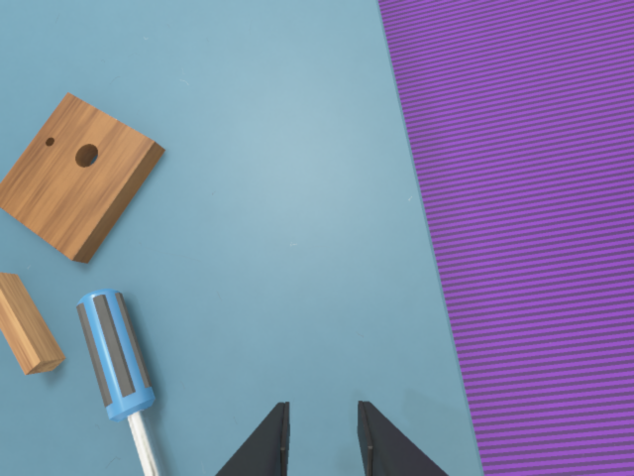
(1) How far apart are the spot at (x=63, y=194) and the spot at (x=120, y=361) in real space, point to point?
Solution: approximately 12.8 cm
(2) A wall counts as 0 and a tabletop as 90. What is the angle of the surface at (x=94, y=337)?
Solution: approximately 82°
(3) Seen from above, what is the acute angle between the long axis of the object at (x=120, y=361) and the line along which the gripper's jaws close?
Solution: approximately 64°
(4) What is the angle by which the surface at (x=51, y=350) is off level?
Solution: approximately 90°
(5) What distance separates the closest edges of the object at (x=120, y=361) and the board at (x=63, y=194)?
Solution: approximately 3.1 cm
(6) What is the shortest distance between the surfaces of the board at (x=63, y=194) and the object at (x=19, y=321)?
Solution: approximately 3.5 cm
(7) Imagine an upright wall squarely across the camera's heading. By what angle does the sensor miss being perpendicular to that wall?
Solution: approximately 16°
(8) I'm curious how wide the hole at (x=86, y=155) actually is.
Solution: approximately 1.8 cm
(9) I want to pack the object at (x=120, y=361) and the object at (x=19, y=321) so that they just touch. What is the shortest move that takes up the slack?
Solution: approximately 3.0 cm
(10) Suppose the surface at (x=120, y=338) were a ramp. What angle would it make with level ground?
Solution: approximately 69°
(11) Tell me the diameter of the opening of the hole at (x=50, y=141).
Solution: approximately 0.7 cm
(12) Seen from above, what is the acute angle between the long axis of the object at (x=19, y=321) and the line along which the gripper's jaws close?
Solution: approximately 49°
